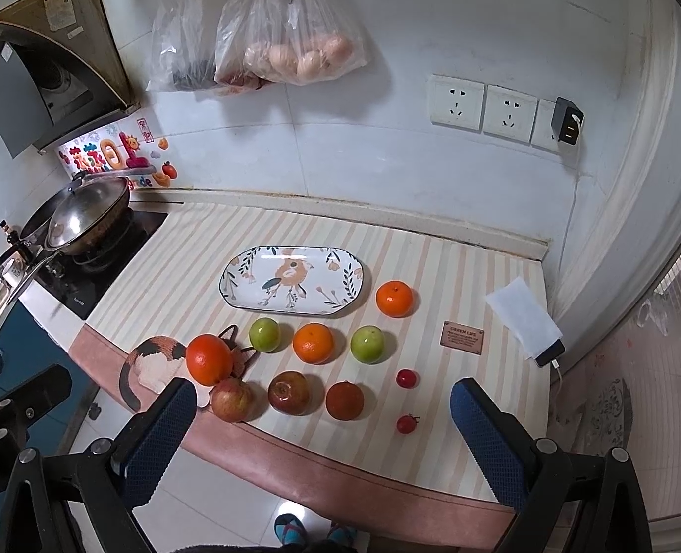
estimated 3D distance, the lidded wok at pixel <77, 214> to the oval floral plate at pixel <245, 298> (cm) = 55.9
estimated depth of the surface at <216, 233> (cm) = 71.1
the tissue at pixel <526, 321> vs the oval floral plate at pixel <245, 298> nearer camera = tissue
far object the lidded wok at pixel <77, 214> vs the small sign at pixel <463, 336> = lidded wok
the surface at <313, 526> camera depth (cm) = 86.1
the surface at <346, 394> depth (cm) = 39.2
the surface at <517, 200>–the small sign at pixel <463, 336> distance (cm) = 28.3
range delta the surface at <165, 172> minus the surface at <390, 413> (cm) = 36.4
